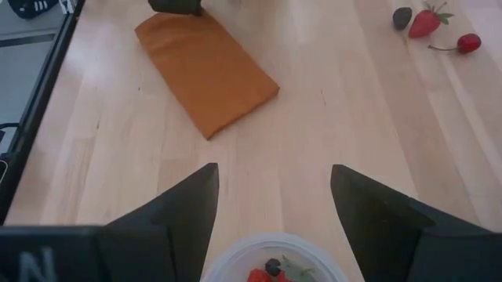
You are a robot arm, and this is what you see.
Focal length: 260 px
Question: Compared with the dark berry @ (272,265), is the strawberry @ (429,19) on the right or the left in the picture?
Answer: right

Question: If the strawberry @ (429,19) were slid to the dark berry @ (272,265), which way would it move in the image, down or up?
Answer: down

Question: Say the robot moves its gripper 5.1 centimetres forward in the direction it's pointing. Would the fingertips end up past where they'd be level with the dark berry @ (272,265)?
Answer: no

